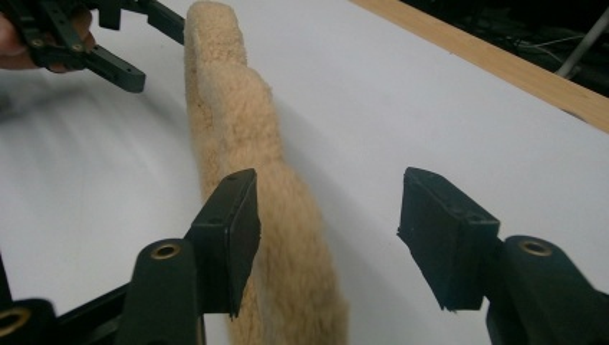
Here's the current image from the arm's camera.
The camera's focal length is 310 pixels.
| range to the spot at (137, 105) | 32.8 cm. |
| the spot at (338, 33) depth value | 41.8 cm. |
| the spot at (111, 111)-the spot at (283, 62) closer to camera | The spot at (111, 111). |
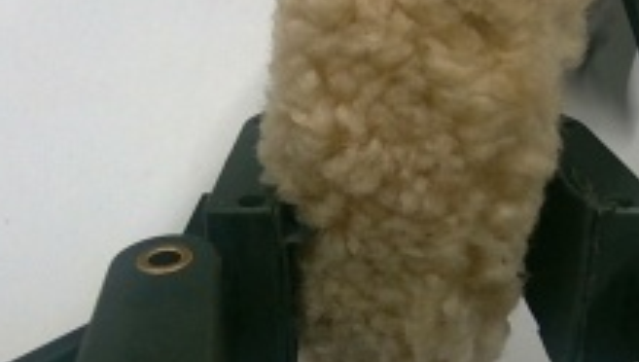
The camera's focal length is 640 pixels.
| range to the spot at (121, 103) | 20.3 cm. |
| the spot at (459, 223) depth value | 7.7 cm. |
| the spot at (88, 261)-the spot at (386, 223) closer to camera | The spot at (386, 223). |
